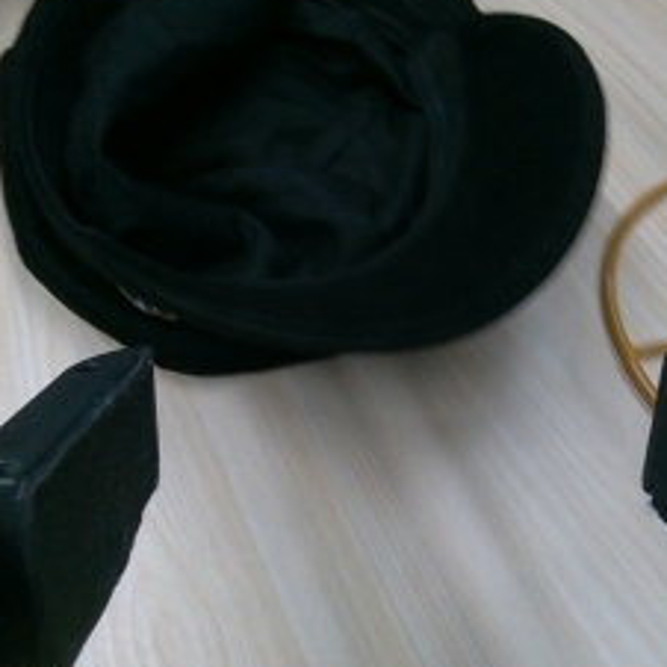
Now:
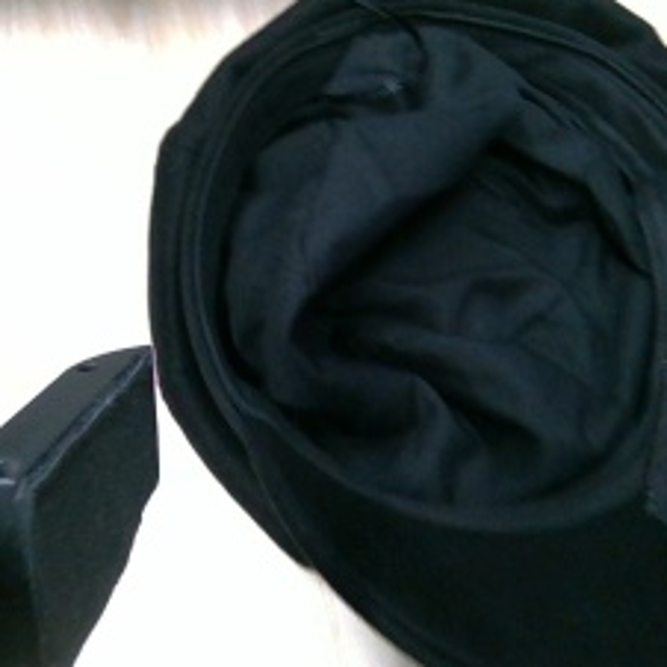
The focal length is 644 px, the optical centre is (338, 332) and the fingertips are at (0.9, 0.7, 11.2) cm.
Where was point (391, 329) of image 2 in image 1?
[210, 174]
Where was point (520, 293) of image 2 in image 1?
[319, 137]
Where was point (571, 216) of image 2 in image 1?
[357, 83]
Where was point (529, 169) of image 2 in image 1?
[316, 49]
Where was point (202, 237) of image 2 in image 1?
[33, 114]
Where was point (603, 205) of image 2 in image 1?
[376, 63]
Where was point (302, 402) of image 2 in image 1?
[133, 220]
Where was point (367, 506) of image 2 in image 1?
[219, 285]
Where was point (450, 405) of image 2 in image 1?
[272, 230]
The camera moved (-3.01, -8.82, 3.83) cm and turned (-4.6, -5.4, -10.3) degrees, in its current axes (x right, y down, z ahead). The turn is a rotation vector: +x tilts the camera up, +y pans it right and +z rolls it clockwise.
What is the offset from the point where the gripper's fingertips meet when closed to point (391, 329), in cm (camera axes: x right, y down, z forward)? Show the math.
Match in image 1: (210, 174)
Lens distortion: small
Without the rotation = (210, 174) rotated by (4.6, 5.4, 10.3) degrees = (305, 105)
Parallax in y = 105 - 329 = -224 px
Pixels from centre = 105 - 332 = -227 px
Depth = (focal length * move down - pixels from centre * move ahead) / parallax = (644 * (-8.82) - (-227) * 3.83) / (-224) = (-5680.08 - (-869.41)) / (-224) = -4810.67 / (-224) = 21.5 cm
Right of the camera = (x - centre x) * depth / focal length = (391 - 338) * 21.5 / 644 = 1.8 cm
Down from the camera = (y - centre y) * depth / focal length = (329 - 332) * 21.5 / 644 = -0.1 cm
Offset = (right, down, depth) - fingertips = (1.8, -0.1, 21.5) - (0.9, 0.7, 11.2) = (0.9, -0.8, 10.3) cm
Between the fingers? no
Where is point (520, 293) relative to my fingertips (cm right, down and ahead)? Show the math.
Match in image 1: (319, 137)
Lens distortion: small
Without the rotation = (319, 137) rotated by (4.6, 5.4, 10.3) degrees = (421, 84)
Parallax in y = 84 - 293 = -209 px
Pixels from centre = 84 - 332 = -248 px
Depth = (focal length * move down - pixels from centre * move ahead) / parallax = (644 * (-8.82) - (-248) * 3.83) / (-209) = (-5680.08 - (-949.84)) / (-209) = -4730.24 / (-209) = 22.6 cm
Right of the camera = (x - centre x) * depth / focal length = (520 - 338) * 22.6 / 644 = 6.4 cm
Down from the camera = (y - centre y) * depth / focal length = (293 - 332) * 22.6 / 644 = -1.4 cm
Offset = (right, down, depth) - fingertips = (6.4, -1.4, 22.6) - (0.9, 0.7, 11.2) = (5.5, -2.1, 11.4) cm
Between the fingers? no
